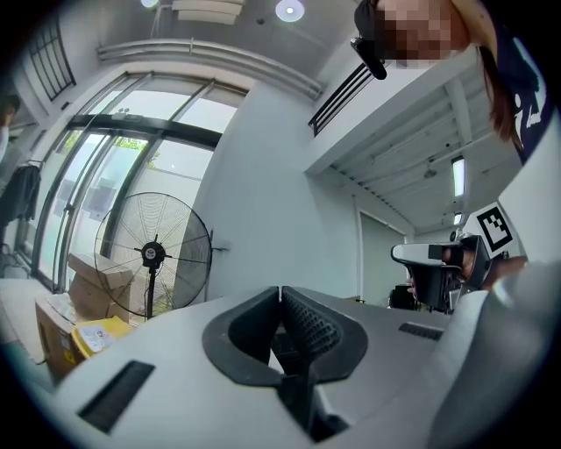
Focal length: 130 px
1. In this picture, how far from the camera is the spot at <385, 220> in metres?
3.18
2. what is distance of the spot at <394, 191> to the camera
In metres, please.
2.47
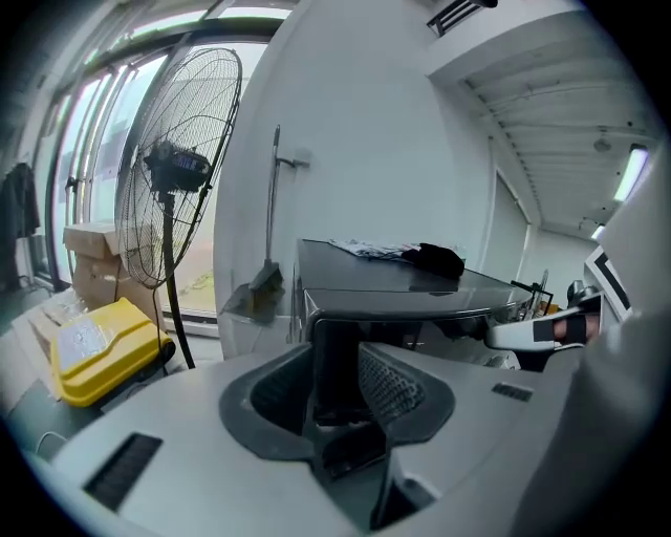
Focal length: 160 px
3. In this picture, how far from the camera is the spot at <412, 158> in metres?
0.92
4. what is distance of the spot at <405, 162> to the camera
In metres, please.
0.91
